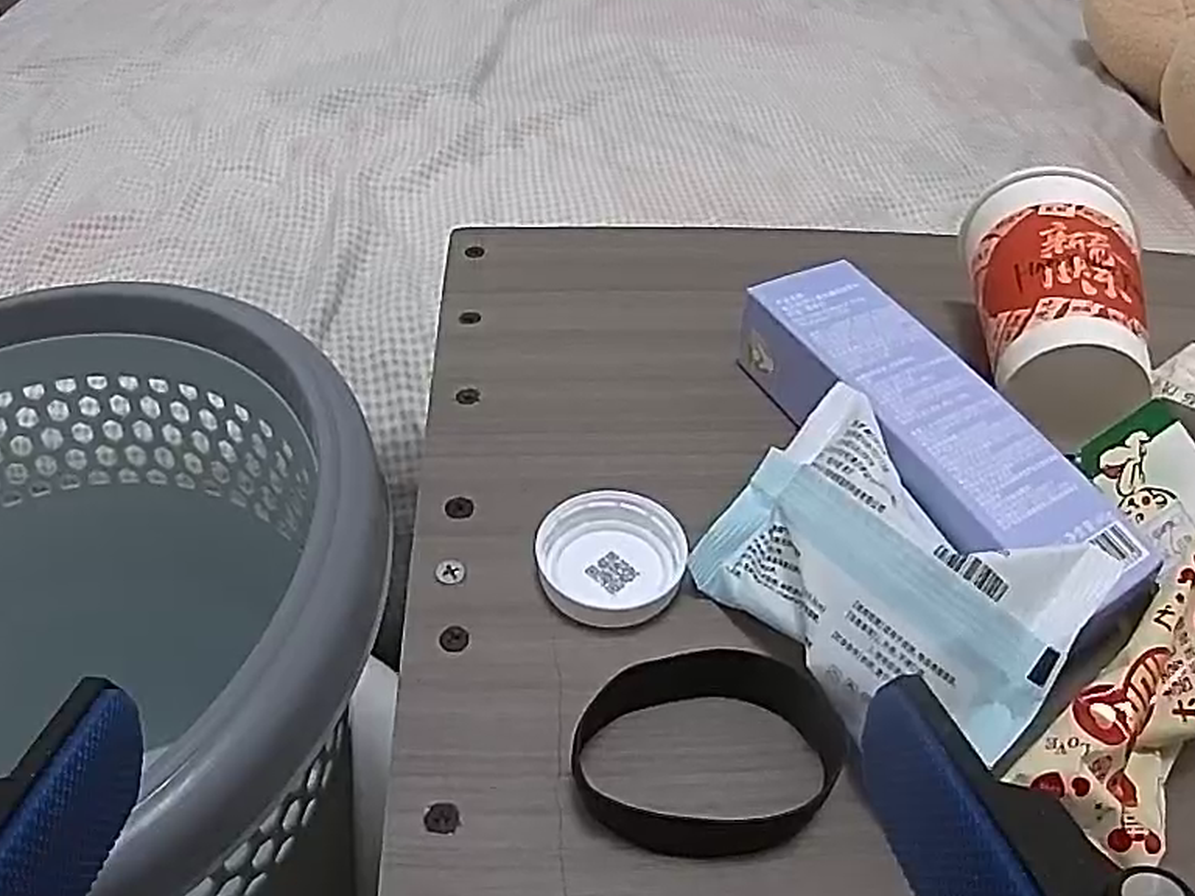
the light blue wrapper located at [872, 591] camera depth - 20.4 cm.
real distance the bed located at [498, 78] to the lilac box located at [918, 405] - 55.3 cm.
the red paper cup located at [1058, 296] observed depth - 25.6 cm.
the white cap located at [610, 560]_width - 4.2 cm.
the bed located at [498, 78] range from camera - 71.5 cm.
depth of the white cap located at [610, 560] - 25.8 cm.
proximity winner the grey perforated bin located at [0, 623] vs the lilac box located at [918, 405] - The lilac box.
